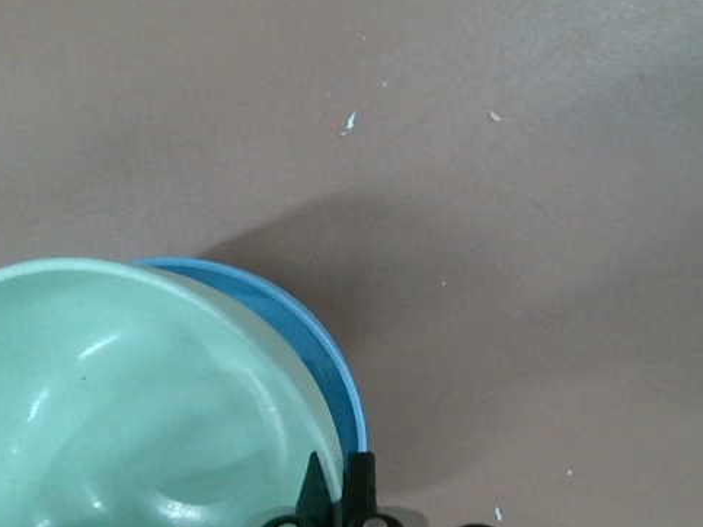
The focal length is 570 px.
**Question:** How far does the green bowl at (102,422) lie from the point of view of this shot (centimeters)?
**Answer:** 19.1 centimeters

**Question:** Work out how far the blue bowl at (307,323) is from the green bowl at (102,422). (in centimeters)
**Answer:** 7.7 centimeters

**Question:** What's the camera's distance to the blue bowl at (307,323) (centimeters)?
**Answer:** 20.9 centimeters

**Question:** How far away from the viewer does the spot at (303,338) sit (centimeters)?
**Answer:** 21.2 centimeters

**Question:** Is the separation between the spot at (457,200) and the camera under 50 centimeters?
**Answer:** Yes

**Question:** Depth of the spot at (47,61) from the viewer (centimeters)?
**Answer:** 23.4 centimeters

